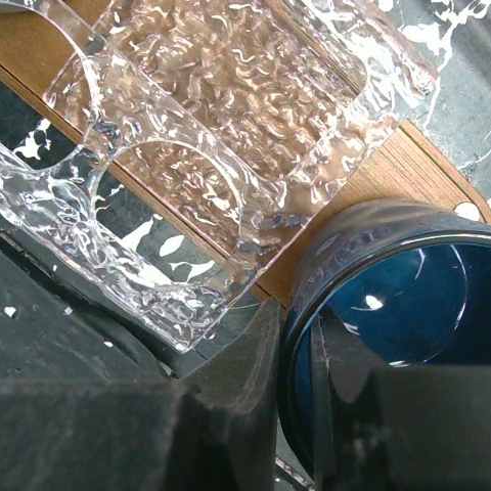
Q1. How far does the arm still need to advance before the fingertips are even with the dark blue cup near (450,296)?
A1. 0.9 inches more.

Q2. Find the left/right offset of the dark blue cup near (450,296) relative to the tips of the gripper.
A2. My estimate is 2.8 inches to the right.

